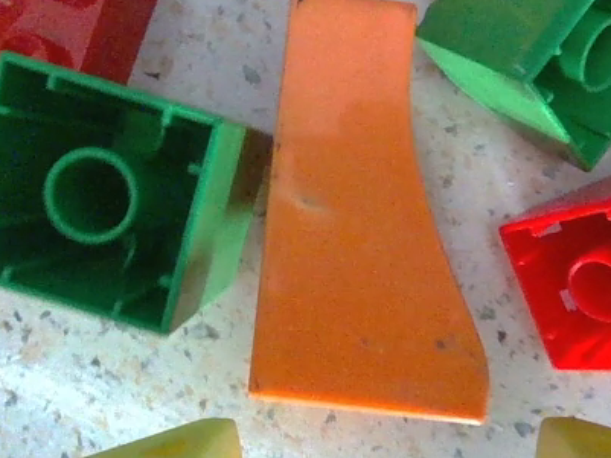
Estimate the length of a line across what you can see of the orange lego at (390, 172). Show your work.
True size ≈ 6.3 cm
Endpoints: (366, 410), (408, 3)
Size in pixels = sqrt((408 - 366)^2 + (410 - 3)^2) = 409 px
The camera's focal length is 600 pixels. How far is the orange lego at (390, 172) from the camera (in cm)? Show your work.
Depth = focal length * true size / size in pixels = 600 * 6.3 / 409 = 9.2 cm
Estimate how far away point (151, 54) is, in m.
0.12
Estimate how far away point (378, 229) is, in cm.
9.1
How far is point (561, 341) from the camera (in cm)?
11.8
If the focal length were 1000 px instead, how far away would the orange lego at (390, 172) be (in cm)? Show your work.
Depth = focal length * true size / size in pixels = 1000 * 6.3 / 409 = 15.4 cm
